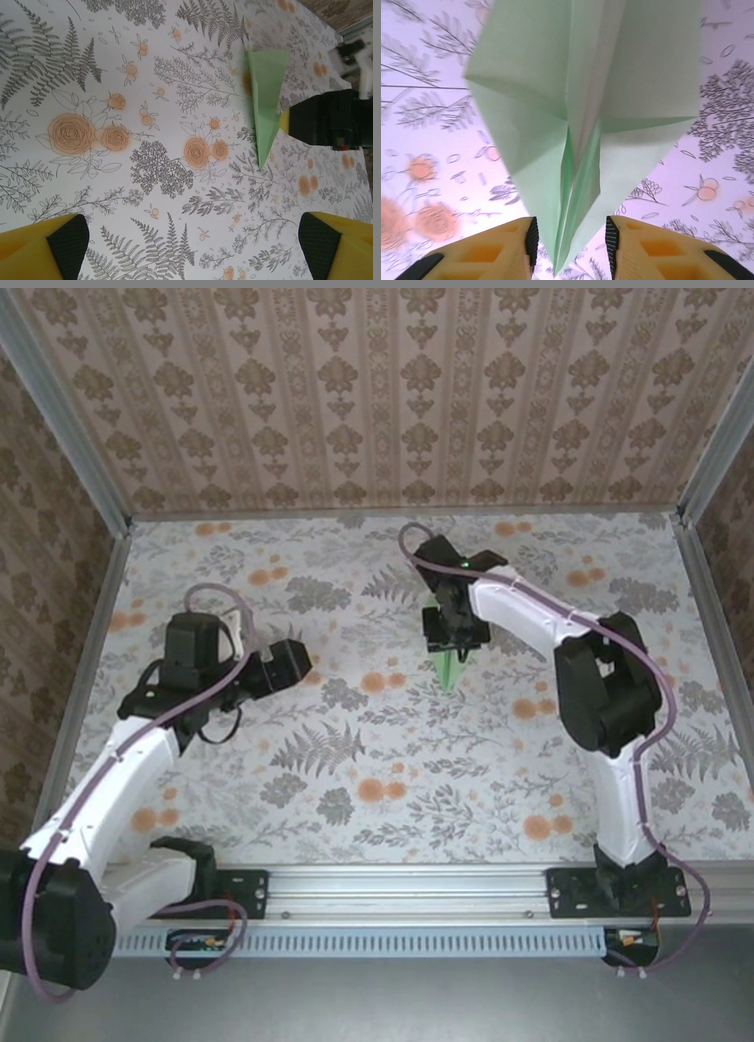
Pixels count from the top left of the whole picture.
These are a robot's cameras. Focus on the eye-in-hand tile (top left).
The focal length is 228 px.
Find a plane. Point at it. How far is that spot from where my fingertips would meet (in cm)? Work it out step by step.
Where the fingertips would meet: pixel (192, 223), depth ≈ 9.4 cm
Plane: pixel (266, 87), depth ≈ 37.0 cm
Ahead = object depth − fingertip depth = 37.0 − 9.4 = 27.6 cm
Right of the fingertips ≈ 12.6 cm
Down from the fingertips ≈ -12.0 cm
Straight-line distance = √(ahead² + right² + down²) = √(27.6² + 12.6² + (-12.0)²) = 32.6 cm
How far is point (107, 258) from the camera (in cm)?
21.2
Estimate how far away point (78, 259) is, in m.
0.087
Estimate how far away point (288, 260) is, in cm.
36.7
